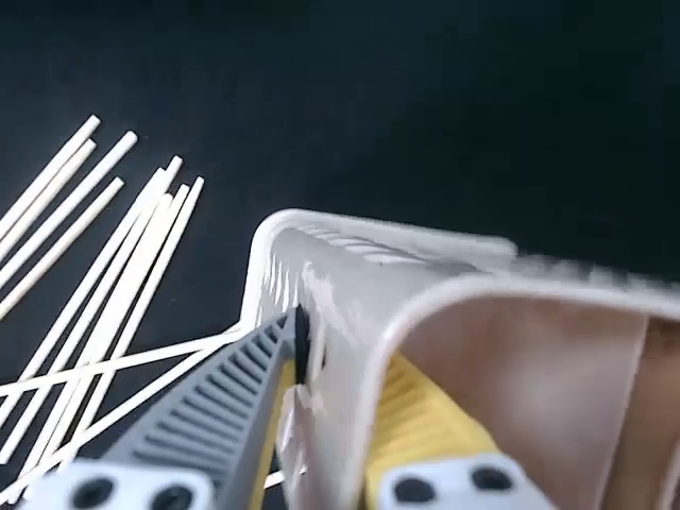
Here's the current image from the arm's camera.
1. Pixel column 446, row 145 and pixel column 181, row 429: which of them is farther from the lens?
Pixel column 446, row 145 sits farther back.
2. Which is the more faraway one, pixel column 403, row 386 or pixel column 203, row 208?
Pixel column 203, row 208 is farther.
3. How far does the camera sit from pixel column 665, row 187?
I'd estimate 25.8 cm.
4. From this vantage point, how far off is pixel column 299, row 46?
Maybe 23.3 cm.
